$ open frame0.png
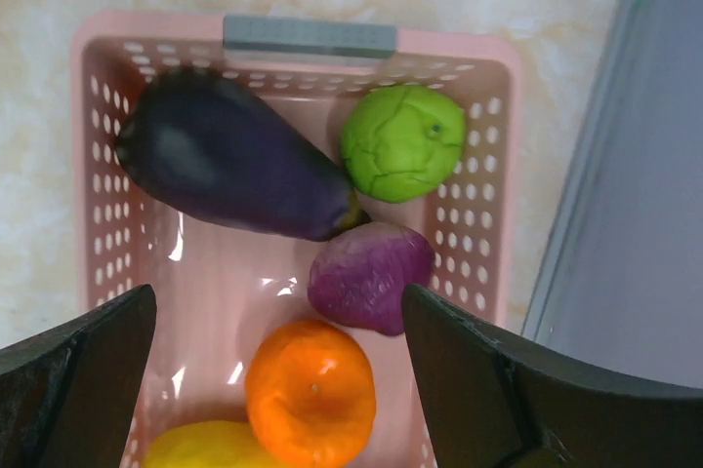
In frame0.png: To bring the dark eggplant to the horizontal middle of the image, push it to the right.
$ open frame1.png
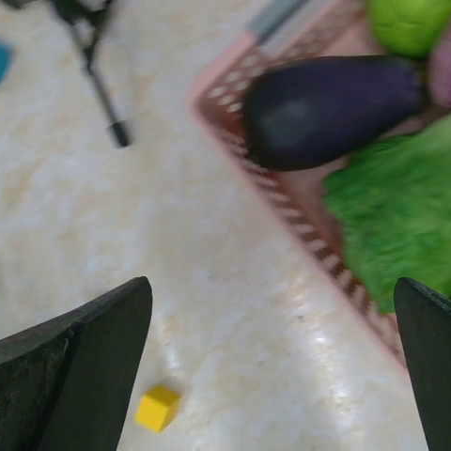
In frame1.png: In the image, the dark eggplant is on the right.
